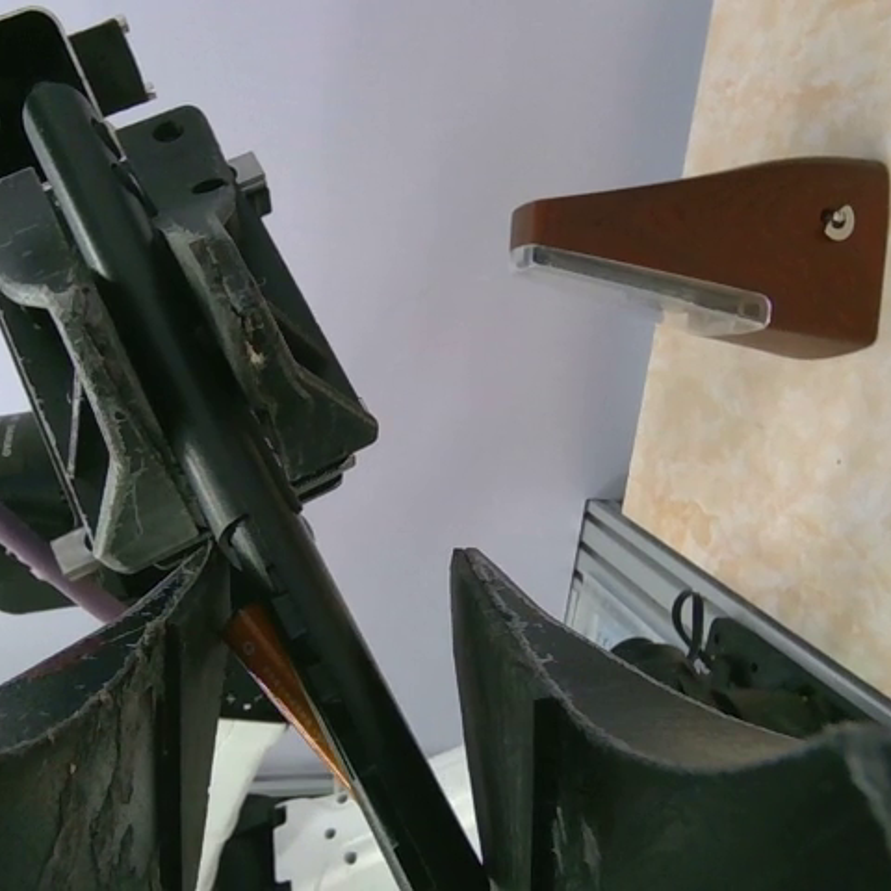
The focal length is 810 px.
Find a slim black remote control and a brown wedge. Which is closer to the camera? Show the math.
Slim black remote control: at (190, 427), depth ≈ 12.6 cm
Brown wedge: at (710, 251), depth ≈ 42.9 cm
Compare the depths: 12.6 < 42.9
Closer to the camera: slim black remote control
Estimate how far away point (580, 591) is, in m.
0.77
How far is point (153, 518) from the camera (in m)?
0.15
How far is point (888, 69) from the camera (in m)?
0.44
